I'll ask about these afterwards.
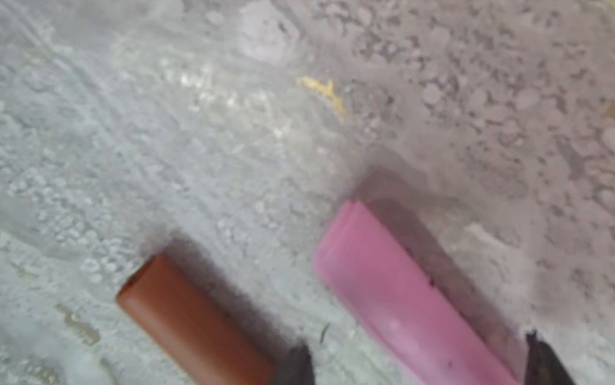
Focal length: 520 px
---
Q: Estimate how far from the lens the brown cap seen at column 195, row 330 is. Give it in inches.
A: 4.6 inches
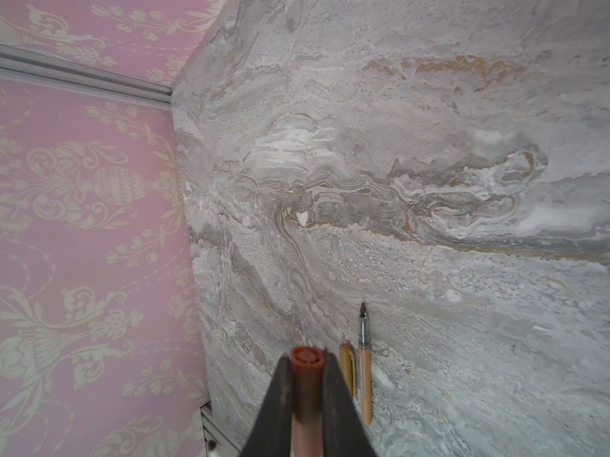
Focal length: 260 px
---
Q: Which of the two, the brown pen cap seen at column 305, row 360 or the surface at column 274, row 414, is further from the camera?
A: The brown pen cap seen at column 305, row 360
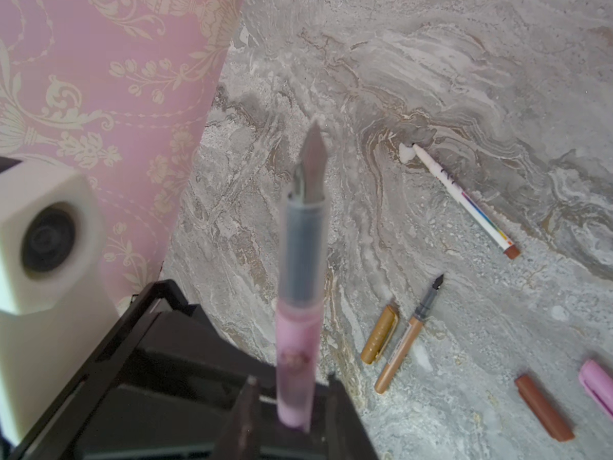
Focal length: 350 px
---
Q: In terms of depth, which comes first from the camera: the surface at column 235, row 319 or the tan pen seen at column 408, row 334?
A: The tan pen seen at column 408, row 334
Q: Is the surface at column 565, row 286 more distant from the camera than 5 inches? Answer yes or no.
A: Yes
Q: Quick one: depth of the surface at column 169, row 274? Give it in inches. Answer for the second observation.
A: 24.5 inches
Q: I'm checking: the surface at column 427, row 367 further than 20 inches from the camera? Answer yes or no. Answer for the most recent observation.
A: No
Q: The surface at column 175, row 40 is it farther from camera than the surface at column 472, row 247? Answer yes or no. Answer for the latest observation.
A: Yes
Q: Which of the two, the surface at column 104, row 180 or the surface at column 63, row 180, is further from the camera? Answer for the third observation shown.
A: The surface at column 104, row 180
